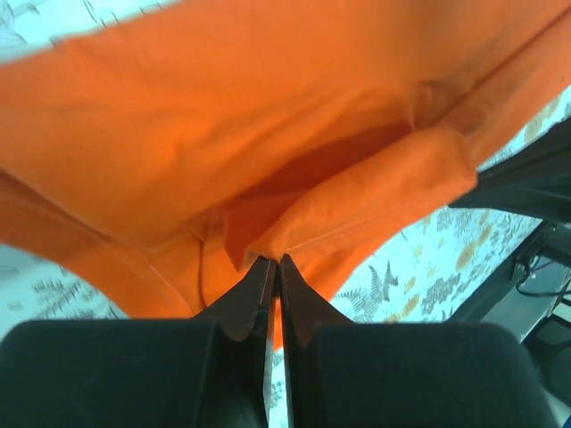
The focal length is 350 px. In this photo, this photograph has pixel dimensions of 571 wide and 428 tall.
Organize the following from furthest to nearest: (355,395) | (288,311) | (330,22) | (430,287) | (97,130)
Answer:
(430,287), (330,22), (97,130), (288,311), (355,395)

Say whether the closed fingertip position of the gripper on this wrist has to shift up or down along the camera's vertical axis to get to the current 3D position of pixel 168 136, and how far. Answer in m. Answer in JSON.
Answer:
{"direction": "up", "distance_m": 0.053}

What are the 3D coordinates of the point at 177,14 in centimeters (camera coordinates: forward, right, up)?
(13.8, -4.0, 8.1)

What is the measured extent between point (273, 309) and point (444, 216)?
318 millimetres

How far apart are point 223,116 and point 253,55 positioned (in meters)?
0.03

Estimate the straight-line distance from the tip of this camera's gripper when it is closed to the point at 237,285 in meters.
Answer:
0.05

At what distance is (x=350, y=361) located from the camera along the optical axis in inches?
1.22

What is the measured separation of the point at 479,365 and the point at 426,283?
16.03 inches

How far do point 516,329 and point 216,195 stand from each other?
95.6cm

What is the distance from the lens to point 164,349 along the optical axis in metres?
0.03

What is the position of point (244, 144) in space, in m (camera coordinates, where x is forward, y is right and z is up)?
(0.173, -0.017, 0.036)

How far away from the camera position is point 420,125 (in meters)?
0.25

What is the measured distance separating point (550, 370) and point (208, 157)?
8.637ft

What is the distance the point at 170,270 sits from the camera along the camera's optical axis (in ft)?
0.60

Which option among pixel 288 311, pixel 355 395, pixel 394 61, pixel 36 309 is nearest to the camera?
pixel 355 395

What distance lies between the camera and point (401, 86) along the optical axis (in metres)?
0.22

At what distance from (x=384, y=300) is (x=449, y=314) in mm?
203

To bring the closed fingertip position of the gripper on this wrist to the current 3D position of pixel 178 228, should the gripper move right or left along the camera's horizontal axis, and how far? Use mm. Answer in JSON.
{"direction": "left", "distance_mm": 47}

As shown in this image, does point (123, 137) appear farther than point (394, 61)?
No

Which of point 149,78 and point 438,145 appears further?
point 438,145

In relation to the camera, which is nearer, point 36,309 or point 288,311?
point 288,311

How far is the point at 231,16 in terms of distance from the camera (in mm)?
150

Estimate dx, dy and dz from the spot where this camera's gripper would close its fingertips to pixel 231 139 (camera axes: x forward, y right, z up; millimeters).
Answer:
(19, -21, 55)

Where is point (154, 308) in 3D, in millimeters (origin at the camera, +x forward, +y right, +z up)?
(188, -67, -49)

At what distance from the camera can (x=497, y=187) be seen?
0.661 feet

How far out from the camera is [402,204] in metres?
0.19

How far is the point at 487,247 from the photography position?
18.66 inches
